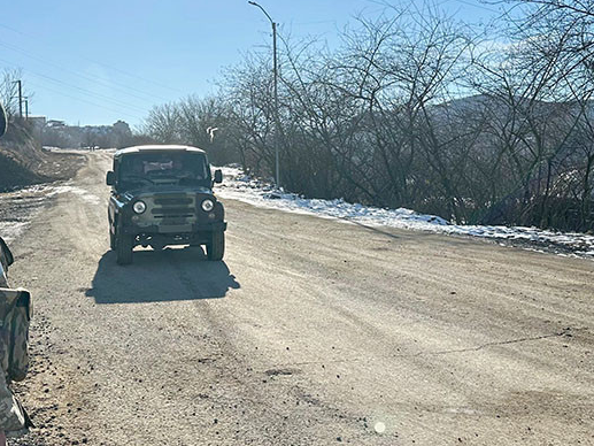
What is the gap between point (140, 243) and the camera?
11.7 m

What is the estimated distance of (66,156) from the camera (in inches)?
2725

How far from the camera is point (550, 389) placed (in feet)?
17.7

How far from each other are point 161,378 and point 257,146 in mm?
31790

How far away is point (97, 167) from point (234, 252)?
141 feet

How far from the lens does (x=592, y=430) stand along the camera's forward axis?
4591mm

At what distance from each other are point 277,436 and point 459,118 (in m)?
19.9

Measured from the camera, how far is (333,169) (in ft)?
95.3

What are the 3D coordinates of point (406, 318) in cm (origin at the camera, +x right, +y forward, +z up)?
(116, 771, -103)

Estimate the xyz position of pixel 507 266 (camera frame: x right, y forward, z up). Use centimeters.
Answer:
(325, 1134, -66)

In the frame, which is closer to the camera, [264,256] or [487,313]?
[487,313]

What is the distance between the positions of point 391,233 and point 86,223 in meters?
7.89

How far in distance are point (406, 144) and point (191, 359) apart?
20571 millimetres

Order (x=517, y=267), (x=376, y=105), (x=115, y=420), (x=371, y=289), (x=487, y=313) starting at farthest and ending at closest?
(x=376, y=105) > (x=517, y=267) > (x=371, y=289) > (x=487, y=313) > (x=115, y=420)

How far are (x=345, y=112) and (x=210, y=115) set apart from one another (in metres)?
35.3

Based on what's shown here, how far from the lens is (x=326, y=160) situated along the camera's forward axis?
29.4 m

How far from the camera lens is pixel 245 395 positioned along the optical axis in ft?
17.0

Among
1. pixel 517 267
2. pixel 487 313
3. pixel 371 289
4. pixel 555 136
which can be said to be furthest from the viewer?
pixel 555 136

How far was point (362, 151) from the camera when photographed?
27761mm

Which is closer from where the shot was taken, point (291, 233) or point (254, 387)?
point (254, 387)

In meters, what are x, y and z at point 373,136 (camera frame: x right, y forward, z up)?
(2.87, 26.86, 3.30)

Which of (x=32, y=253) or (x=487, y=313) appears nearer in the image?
(x=487, y=313)

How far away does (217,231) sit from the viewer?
456 inches
